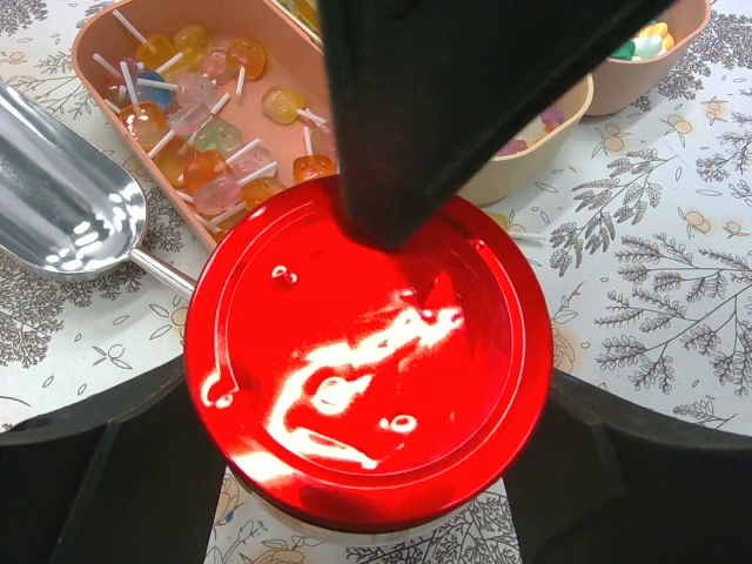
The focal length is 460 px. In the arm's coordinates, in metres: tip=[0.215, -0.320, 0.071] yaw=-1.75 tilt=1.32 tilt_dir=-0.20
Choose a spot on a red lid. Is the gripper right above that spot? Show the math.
Red lid: at (369, 382)
Going straight down, the gripper lands at: (362, 342)
Error right in the picture ≈ -0.003 m
Error up in the picture ≈ -0.030 m
Picture right, in the arm's axes = (cos(yaw), sin(yaw)) = (cos(-1.75), sin(-1.75)) = (-0.178, -0.984)
Picture up, in the arm's axes = (-sin(yaw), cos(yaw)) = (0.984, -0.178)
Move = error right · picture right + error up · picture up = -0.003 · (-0.178, -0.984) + (-0.030) · (0.984, -0.178) = (-0.029, 0.008) m
Goal = tip + move = (0.215, -0.320) + (-0.029, 0.008) = (0.186, -0.312) m
Distance to move = √((-0.029)² + 0.008²) = 0.030 m
Lined up (within 0.02 m)? 0.030 ≥ 0.02, so no
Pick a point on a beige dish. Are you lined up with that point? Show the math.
Beige dish: at (505, 175)
Going straight down, the gripper lands at: (362, 342)
Error right in the picture ≈ 0.067 m
Error up in the picture ≈ 0.090 m
Picture right, in the arm's axes = (cos(yaw), sin(yaw)) = (cos(-1.75), sin(-1.75)) = (-0.178, -0.984)
Picture up, in the arm's axes = (-sin(yaw), cos(yaw)) = (0.984, -0.178)
Move = error right · picture right + error up · picture up = 0.067 · (-0.178, -0.984) + 0.090 · (0.984, -0.178) = (0.077, -0.082) m
Goal = tip + move = (0.215, -0.320) + (0.077, -0.082) = (0.292, -0.402) m
Distance to move = √(0.077² + (-0.082)²) = 0.112 m
Lined up (within 0.02 m)? 0.112 ≥ 0.02, so no
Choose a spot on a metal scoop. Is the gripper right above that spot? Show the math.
Metal scoop: at (72, 205)
Going straight down, the gripper lands at: (362, 342)
Error right in the picture ≈ -0.131 m
Error up in the picture ≈ 0.075 m
Picture right, in the arm's axes = (cos(yaw), sin(yaw)) = (cos(-1.75), sin(-1.75)) = (-0.178, -0.984)
Picture up, in the arm's axes = (-sin(yaw), cos(yaw)) = (0.984, -0.178)
Move = error right · picture right + error up · picture up = -0.131 · (-0.178, -0.984) + 0.075 · (0.984, -0.178) = (0.097, 0.116) m
Goal = tip + move = (0.215, -0.320) + (0.097, 0.116) = (0.312, -0.204) m
Distance to move = √(0.097² + 0.116²) = 0.151 m
Lined up (within 0.02 m)? 0.151 ≥ 0.02, so no
